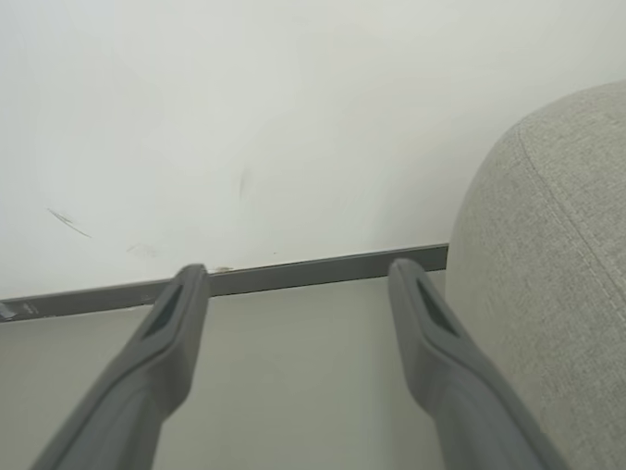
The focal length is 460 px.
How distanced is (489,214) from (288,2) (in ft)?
0.973

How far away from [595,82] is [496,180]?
304 millimetres

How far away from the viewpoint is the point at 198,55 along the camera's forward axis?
48.4 cm

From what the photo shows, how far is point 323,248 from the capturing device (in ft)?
2.153

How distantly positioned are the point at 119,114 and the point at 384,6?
0.310 metres

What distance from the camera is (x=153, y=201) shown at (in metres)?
0.599

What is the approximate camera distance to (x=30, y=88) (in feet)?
1.637

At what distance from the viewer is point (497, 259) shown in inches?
10.91

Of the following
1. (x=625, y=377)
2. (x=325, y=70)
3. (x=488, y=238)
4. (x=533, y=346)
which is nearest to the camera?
(x=625, y=377)

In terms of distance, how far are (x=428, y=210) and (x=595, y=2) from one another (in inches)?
10.72

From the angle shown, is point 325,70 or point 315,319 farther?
point 315,319

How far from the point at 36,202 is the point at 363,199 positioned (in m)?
0.442

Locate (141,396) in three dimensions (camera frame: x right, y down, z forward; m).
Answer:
(-0.028, 0.027, 0.072)

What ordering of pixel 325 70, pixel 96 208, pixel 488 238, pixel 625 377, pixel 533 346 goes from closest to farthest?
1. pixel 625 377
2. pixel 533 346
3. pixel 488 238
4. pixel 325 70
5. pixel 96 208

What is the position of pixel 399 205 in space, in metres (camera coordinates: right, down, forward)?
(0.112, -0.038, 0.612)

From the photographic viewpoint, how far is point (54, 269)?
0.673 m

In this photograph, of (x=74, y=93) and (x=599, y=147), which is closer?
(x=599, y=147)

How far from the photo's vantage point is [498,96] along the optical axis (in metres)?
0.522

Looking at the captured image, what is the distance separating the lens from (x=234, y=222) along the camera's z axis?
0.624 m

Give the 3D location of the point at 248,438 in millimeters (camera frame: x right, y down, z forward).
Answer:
(-75, 235, 514)

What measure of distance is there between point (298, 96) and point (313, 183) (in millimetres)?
115

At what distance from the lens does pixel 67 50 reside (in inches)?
18.74

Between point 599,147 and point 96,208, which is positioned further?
point 96,208
